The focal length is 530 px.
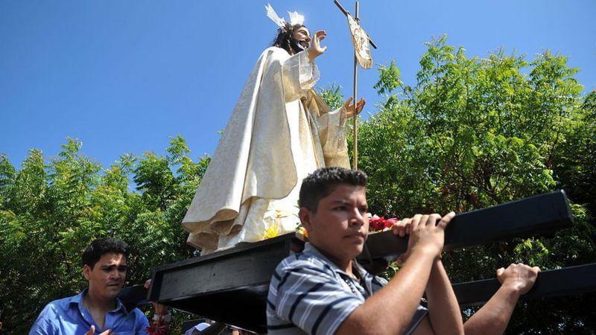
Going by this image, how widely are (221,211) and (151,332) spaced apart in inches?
41.1

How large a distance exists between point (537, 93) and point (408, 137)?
3085 mm

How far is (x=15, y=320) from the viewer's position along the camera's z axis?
53.4 ft

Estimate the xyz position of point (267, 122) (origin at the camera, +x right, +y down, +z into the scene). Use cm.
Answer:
(-27, -39, 452)

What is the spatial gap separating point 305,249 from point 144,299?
1.76 metres

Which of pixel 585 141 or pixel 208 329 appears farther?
pixel 585 141

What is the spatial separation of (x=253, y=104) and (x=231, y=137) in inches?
14.0

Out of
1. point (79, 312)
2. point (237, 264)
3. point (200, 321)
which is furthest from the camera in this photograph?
point (200, 321)

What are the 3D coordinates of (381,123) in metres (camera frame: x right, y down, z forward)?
(2.25, -1.19, 14.16)

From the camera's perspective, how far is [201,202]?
4.25 meters

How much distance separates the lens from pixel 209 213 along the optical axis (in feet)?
13.5

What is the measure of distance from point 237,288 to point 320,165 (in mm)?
2614

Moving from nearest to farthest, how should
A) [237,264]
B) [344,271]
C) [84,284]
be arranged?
[344,271], [237,264], [84,284]

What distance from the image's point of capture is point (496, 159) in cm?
1169

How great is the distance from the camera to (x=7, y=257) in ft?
51.0

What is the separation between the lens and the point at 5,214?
16.6 m

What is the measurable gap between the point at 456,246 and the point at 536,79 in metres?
12.1

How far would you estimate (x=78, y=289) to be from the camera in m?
14.5

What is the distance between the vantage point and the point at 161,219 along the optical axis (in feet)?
45.8

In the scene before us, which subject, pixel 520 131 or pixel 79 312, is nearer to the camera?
pixel 79 312

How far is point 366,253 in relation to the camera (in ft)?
7.20

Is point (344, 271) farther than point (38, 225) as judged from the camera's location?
No

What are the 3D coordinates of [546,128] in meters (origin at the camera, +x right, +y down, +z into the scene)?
(5.80, -0.91, 12.29)
